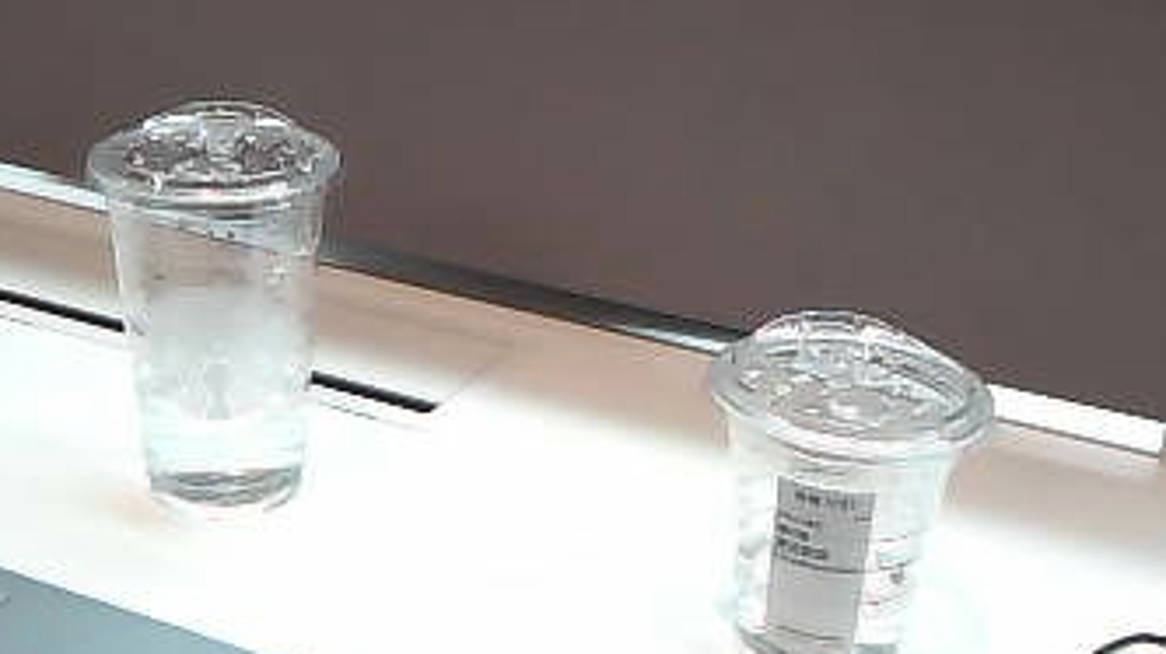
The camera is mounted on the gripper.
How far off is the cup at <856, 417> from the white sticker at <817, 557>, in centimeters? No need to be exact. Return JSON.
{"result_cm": 5}
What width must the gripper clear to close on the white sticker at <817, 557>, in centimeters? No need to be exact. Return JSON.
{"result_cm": 3}
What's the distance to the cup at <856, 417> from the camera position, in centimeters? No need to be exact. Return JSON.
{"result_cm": 52}
